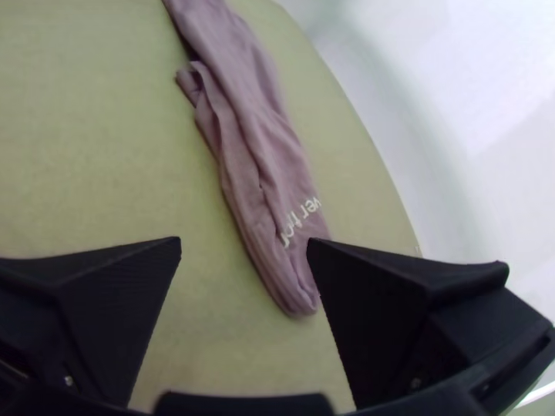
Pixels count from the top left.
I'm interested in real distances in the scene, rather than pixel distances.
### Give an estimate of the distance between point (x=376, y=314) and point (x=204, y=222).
155 millimetres.

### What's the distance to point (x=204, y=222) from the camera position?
198 millimetres.

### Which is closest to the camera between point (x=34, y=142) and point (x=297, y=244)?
Point (x=34, y=142).

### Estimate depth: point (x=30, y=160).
115 millimetres.

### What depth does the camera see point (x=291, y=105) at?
382 millimetres.

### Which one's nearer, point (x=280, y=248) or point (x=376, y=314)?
Point (x=376, y=314).

